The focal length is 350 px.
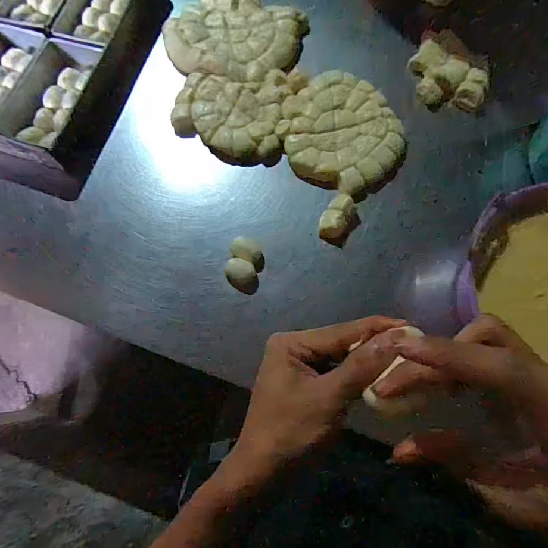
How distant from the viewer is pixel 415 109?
67.0 cm

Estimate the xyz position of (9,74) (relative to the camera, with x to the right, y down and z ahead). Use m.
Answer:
(-0.470, -0.354, 0.617)

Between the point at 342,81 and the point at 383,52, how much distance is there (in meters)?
0.144

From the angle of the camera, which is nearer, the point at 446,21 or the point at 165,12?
the point at 446,21

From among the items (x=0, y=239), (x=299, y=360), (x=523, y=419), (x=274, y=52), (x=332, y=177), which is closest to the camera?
(x=523, y=419)

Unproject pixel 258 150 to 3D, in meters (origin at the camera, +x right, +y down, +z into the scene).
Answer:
(-0.026, -0.209, 0.587)

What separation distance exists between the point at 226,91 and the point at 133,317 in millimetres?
413

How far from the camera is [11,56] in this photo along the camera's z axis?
635 mm

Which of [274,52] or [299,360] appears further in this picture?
[274,52]

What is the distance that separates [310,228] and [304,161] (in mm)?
112

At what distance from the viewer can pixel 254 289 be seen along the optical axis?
0.544 m

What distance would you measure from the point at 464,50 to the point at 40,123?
2.422 feet

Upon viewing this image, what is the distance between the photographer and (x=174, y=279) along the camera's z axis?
528mm

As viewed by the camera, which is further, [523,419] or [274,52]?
[274,52]

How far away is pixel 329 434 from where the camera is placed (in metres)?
0.222

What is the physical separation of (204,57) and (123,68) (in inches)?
5.69

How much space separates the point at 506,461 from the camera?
0.587 feet

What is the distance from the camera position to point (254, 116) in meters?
0.593

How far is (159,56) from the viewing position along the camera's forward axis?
0.651 meters

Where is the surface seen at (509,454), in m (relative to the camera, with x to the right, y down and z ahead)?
(0.121, 0.093, 0.179)

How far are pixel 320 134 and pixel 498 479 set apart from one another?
0.533 metres

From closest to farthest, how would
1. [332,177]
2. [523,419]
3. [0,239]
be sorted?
[523,419] < [0,239] < [332,177]

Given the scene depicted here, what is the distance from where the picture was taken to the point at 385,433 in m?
0.212
